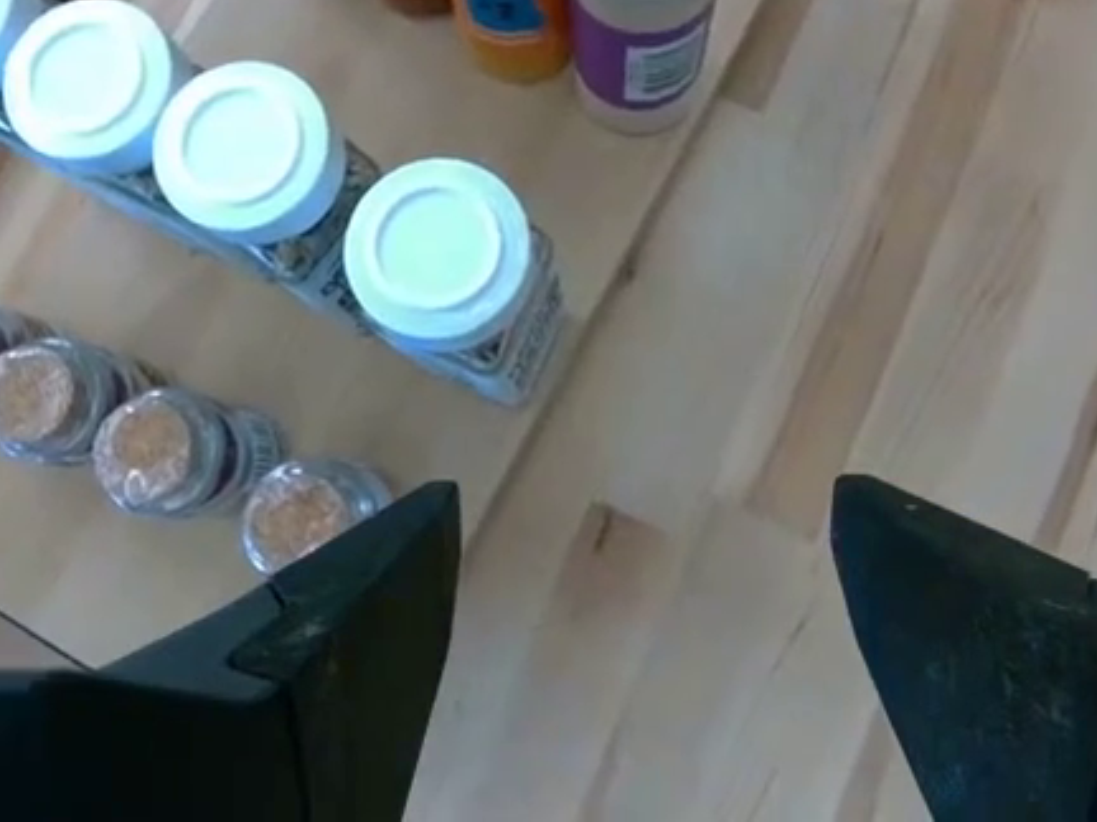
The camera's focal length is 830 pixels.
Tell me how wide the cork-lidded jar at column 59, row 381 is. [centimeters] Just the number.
4.0
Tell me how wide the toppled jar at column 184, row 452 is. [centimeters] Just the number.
3.7
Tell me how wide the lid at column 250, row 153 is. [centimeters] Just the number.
4.7
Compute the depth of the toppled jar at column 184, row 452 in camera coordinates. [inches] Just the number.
9.5
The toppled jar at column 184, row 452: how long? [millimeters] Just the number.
63
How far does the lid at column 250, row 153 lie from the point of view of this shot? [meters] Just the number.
0.203
